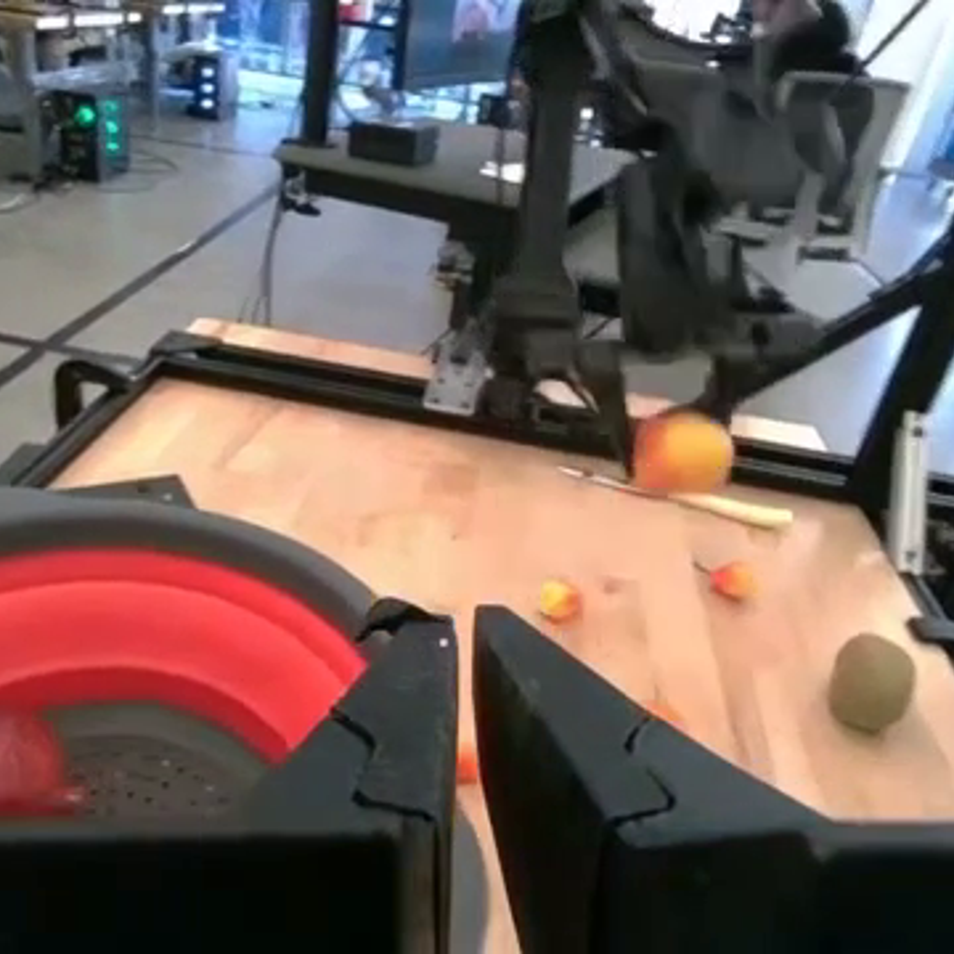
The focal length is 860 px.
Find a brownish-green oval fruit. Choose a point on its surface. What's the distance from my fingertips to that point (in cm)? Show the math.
Where the fingertips would meet: at (457, 635), depth ≈ 11.0 cm
Brownish-green oval fruit: at (875, 663), depth ≈ 57.0 cm
Forward = object depth - fingertip depth = 57.0 - 11.0 = 46.0 cm
Right of the fingertips ≈ 32.3 cm
Down from the fingertips ≈ 10.1 cm
Straight-line distance = sqrt(forward^2 + right^2 + down^2) = sqrt(46.0^2 + 32.3^2 + 10.1^2) = 57.1 cm
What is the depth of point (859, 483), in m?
0.840
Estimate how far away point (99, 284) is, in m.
3.574
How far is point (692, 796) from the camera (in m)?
0.061
